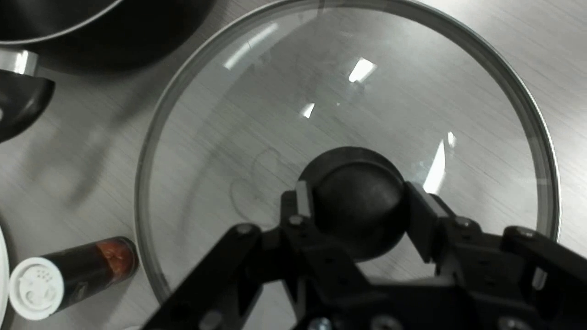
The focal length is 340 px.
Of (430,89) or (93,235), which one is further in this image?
(93,235)

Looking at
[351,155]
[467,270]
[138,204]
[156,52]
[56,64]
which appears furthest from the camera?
[156,52]

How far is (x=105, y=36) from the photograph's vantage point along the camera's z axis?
0.241 m

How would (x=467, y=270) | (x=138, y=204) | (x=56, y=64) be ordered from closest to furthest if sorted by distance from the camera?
(x=467, y=270) → (x=138, y=204) → (x=56, y=64)

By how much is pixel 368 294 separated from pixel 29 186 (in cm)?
39.2

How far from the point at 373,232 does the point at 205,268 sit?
80 millimetres

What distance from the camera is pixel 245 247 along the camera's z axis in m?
0.109

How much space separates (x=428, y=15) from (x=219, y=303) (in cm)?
19.1

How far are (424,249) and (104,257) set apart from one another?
25.4 centimetres

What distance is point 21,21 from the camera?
13.13 inches

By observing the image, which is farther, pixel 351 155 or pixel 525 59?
pixel 525 59

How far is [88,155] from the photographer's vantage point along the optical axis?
1.106ft

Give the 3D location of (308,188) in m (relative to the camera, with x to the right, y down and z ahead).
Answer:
(0.006, 0.010, 0.156)

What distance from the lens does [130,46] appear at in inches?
10.51

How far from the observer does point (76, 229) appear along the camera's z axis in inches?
13.17

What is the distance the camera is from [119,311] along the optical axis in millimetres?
322

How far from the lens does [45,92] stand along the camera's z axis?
23.5 cm

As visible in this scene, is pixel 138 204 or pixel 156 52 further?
pixel 156 52

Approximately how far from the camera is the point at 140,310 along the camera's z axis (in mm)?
319

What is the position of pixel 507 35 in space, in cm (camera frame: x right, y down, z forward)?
(17.8, -11.0, 28.2)

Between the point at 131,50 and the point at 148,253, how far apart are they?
16.5 cm

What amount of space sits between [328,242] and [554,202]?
16.6 cm

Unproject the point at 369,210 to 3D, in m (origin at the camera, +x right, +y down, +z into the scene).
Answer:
(0.033, 0.020, 0.150)
